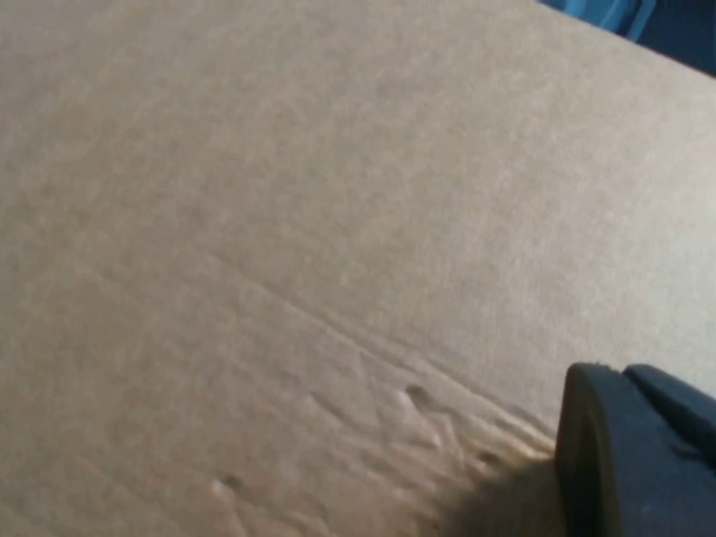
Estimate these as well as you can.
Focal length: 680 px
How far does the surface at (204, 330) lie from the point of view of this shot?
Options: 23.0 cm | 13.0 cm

23.0 cm

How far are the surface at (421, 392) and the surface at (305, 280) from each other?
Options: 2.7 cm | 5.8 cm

5.8 cm

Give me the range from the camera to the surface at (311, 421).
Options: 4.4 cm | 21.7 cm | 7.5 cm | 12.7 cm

21.7 cm

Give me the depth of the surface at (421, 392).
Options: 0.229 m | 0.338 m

0.229 m

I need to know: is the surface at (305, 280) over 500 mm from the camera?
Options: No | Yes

No

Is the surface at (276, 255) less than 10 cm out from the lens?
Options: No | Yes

No

